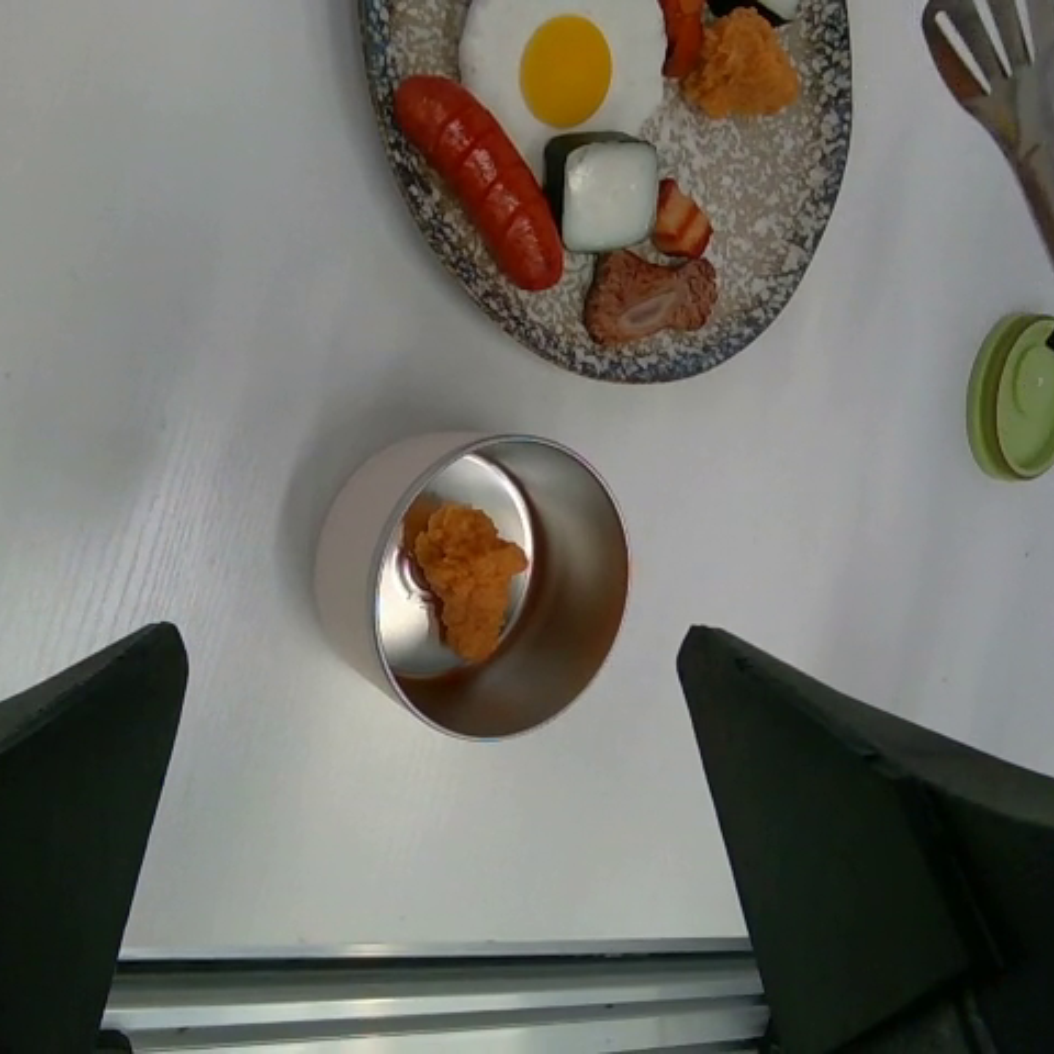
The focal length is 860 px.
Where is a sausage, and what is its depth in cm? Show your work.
Location: (442, 119)
Edges: (415, 77), (558, 280)
Apparent size = √((558 − 415)² + (280 − 77)²) = 248 px
Real size ≈ 9.2 cm
Distance from the camera = focal length × real size / apparent size = 860 × 9.2 / 248 = 31.9 cm
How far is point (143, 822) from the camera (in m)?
0.129
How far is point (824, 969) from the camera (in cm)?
9.7
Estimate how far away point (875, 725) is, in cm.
9.7
